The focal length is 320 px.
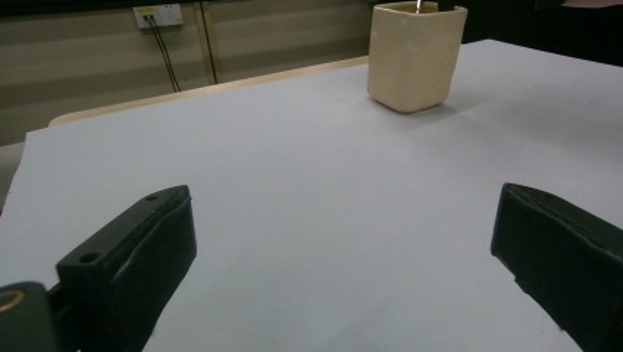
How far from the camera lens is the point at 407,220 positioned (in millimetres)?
234

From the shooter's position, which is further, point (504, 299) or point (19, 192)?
point (19, 192)

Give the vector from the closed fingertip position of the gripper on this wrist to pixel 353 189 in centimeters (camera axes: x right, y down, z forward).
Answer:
(2.4, 0.4, 15.0)

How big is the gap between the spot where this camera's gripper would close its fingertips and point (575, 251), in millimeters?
66

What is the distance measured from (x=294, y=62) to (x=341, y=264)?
164.4cm

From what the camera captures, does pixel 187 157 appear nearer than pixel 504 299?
No

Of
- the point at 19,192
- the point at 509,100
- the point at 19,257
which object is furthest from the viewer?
the point at 509,100

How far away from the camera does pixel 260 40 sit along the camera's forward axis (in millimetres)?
1540

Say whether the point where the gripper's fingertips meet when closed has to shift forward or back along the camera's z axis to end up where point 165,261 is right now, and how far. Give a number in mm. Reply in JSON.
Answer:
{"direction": "back", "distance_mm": 37}

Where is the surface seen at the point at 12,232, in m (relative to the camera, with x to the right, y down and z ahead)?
(-0.218, 0.041, 0.231)

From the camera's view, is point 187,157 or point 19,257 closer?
point 19,257

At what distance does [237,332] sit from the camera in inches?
6.62

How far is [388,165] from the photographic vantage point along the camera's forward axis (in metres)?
0.292

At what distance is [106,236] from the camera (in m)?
0.065

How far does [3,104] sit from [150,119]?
47.29 inches

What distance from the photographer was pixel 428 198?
253mm

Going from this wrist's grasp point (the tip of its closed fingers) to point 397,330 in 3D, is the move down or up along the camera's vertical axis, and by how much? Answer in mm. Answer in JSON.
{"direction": "down", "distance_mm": 74}

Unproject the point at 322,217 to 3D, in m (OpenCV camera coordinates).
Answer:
(0.008, 0.031, 0.238)

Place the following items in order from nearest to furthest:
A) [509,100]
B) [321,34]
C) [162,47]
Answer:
[509,100] < [162,47] < [321,34]

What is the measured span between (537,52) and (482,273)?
22.58 inches

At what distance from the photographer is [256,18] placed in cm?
147.6

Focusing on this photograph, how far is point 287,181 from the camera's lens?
27.4 centimetres

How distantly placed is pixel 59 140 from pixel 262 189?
245 millimetres

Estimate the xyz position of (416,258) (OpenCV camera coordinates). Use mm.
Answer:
(67, 53, 206)

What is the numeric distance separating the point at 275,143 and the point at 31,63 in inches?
50.98

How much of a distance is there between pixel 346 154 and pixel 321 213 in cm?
8.5

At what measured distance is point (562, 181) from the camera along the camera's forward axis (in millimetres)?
268
